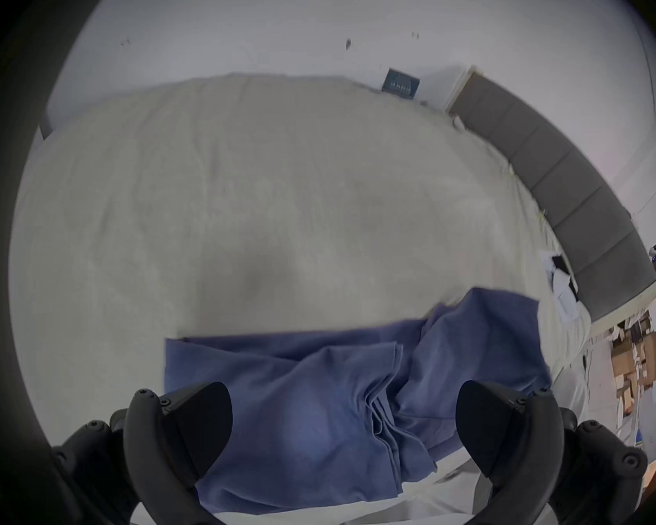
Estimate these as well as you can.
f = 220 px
Pixel 527,282 has a depth from the camera of 33.0 centimetres.
The estimated depth of pixel 469,161 from the camera is 51.6 centimetres.
Looking through the camera, pixel 258,273 is about 22.3 centimetres away.
Pixel 192,111 sits deeper in the scene than pixel 396,416, by 20.7 centimetres.
The range from the camera to pixel 471,164 is 51.2 centimetres.
The distance between the lens and pixel 441,253 is 30.3 centimetres.
Pixel 527,282 and pixel 396,416 are 40.1 centimetres apart.
